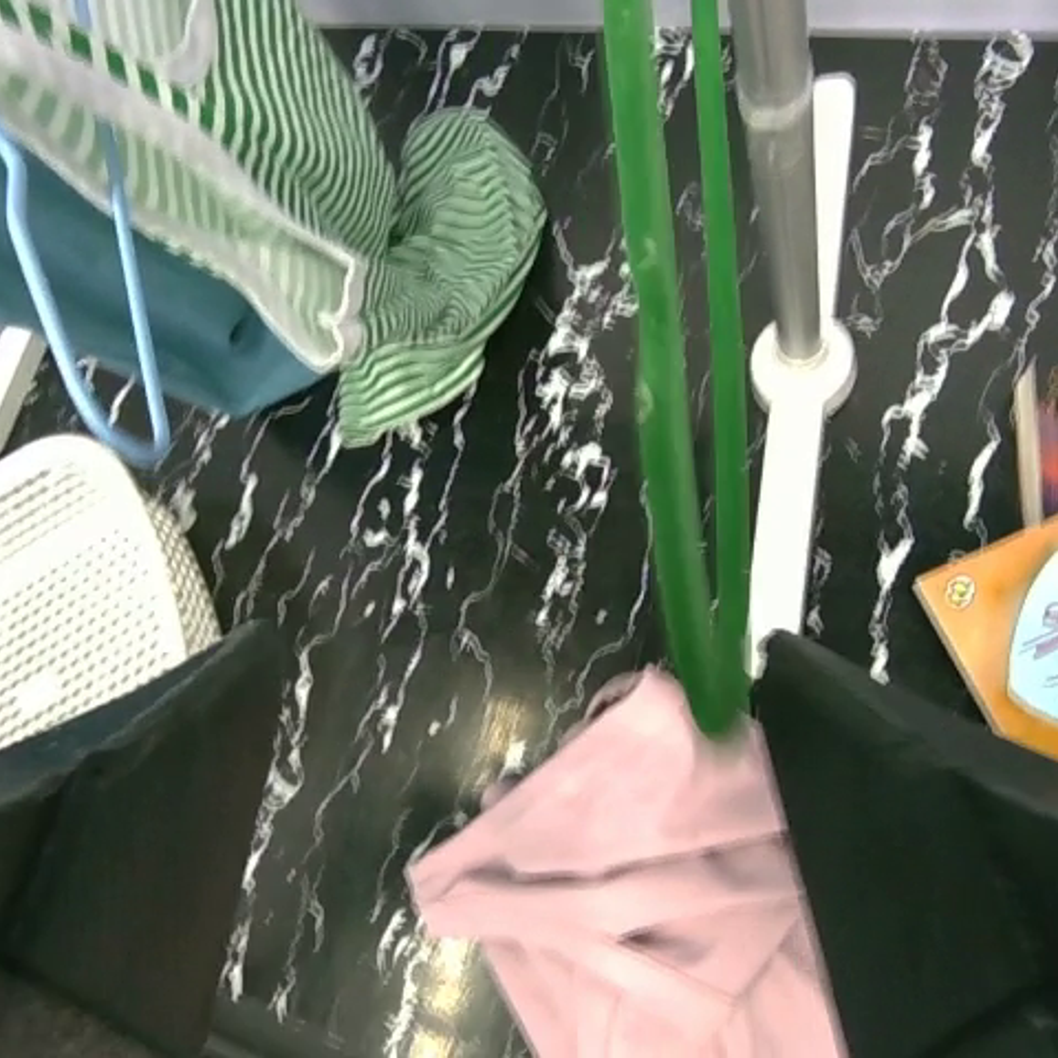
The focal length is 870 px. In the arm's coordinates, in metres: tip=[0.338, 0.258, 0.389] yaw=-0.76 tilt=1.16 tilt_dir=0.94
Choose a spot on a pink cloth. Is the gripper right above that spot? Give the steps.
Pink cloth: pixel (627, 887)
Spot straight below the gripper: (708, 735)
Error right in the picture ≈ -0.045 m
Error up in the picture ≈ -0.073 m
Picture right, in the arm's axes = (cos(yaw), sin(yaw)) = (cos(-0.76), sin(-0.76)) = (0.725, -0.689)
Picture up, in the arm's axes = (-sin(yaw), cos(yaw)) = (0.689, 0.725)
Move = error right × picture right + error up × picture up = -0.045 × (0.725, -0.689) + (-0.073) × (0.689, 0.725) = (-0.083, -0.022) m
New position = tip + move = (0.338, 0.258) + (-0.083, -0.022) = (0.255, 0.236) m
Length of the move = √((-0.083)² + (-0.022)²) = 0.086 m
Lined up (within 0.02 m)? 0.086 ≥ 0.02, so no
